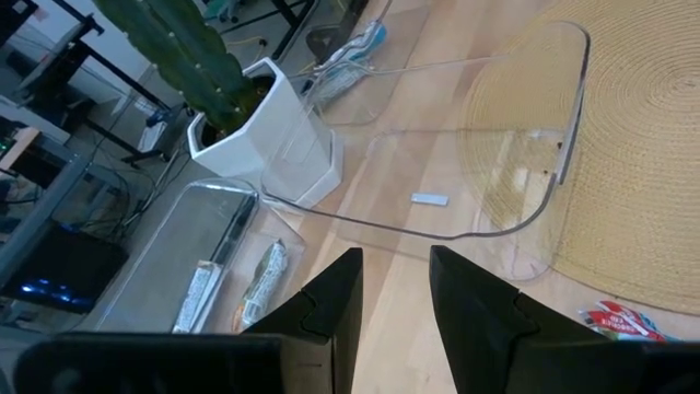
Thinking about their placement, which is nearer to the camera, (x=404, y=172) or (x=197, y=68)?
(x=197, y=68)

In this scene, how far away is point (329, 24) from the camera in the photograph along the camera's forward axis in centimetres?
62.3

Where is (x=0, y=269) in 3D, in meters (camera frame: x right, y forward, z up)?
(-2.139, 2.131, -0.420)

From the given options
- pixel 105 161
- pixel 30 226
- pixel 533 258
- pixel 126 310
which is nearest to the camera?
pixel 533 258

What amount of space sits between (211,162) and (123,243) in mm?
2912

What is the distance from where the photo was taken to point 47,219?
2.463m

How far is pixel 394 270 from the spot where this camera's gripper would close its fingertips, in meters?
0.241

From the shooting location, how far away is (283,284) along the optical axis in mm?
407

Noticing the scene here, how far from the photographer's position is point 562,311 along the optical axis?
25.6cm

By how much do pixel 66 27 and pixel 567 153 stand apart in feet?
12.915

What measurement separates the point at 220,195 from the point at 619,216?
1.380 ft

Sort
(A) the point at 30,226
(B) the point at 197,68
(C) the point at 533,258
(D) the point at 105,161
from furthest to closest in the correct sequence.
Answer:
(D) the point at 105,161 → (A) the point at 30,226 → (B) the point at 197,68 → (C) the point at 533,258

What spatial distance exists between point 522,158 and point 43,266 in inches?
116.77

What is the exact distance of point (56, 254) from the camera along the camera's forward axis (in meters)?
2.340

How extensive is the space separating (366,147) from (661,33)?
311mm

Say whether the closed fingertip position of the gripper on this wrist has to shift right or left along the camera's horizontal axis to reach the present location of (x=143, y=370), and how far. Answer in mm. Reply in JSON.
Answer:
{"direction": "left", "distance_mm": 32}

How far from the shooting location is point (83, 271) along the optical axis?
7.989ft

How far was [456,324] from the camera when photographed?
8.2 centimetres

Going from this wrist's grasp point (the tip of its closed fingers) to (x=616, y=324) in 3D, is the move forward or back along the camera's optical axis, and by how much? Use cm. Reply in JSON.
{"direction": "forward", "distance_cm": 11.2}

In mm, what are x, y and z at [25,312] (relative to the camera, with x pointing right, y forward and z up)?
(-2279, 2442, -779)

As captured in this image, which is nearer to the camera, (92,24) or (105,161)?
(92,24)

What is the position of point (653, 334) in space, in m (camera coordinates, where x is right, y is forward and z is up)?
(0.177, 0.207, -0.079)

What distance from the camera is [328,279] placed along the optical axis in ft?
0.259

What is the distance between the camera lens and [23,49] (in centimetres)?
281.8

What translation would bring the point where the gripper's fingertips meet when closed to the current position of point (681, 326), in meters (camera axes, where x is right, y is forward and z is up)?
(0.195, 0.110, -0.060)

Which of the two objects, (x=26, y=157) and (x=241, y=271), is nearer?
(x=241, y=271)

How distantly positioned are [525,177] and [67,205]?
3384mm
